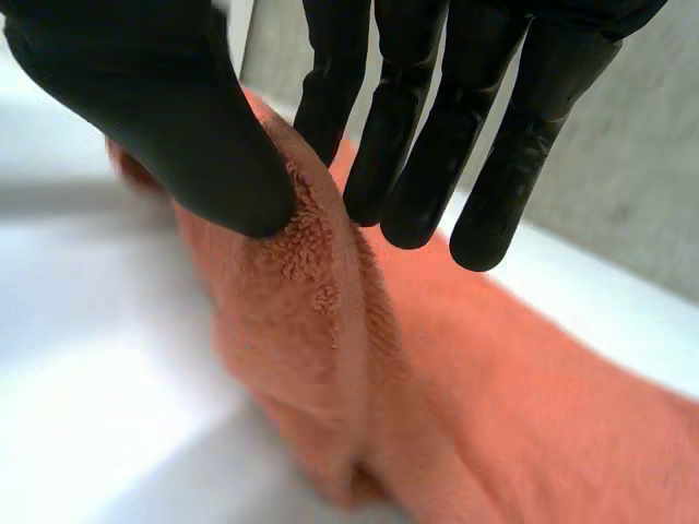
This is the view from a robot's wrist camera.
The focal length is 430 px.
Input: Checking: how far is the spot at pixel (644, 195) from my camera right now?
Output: ~23.0 in
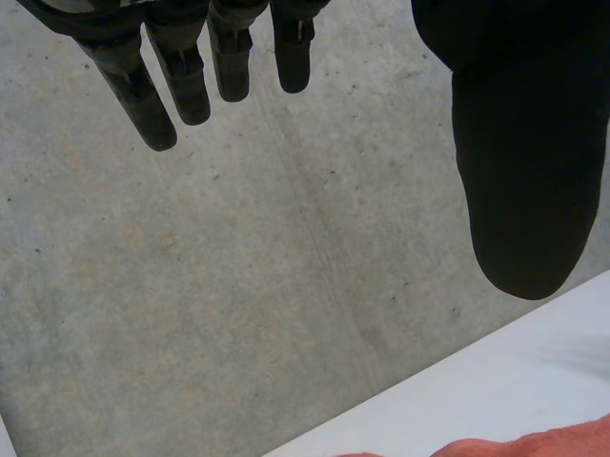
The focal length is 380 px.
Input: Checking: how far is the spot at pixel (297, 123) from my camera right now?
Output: ~28.3 in
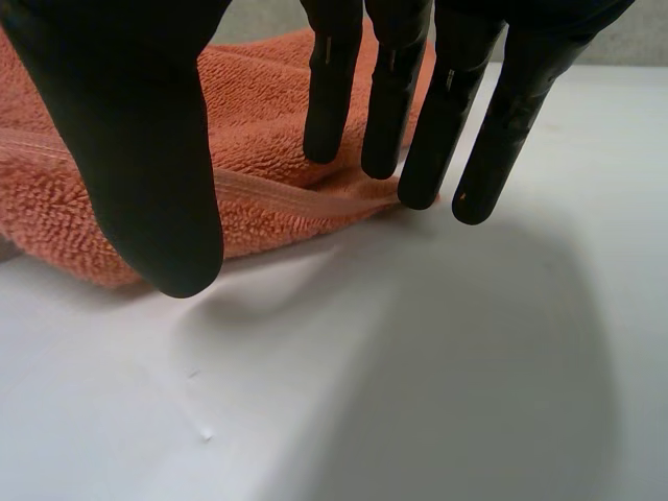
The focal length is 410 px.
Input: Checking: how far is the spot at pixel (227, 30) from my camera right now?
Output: ~30.1 in
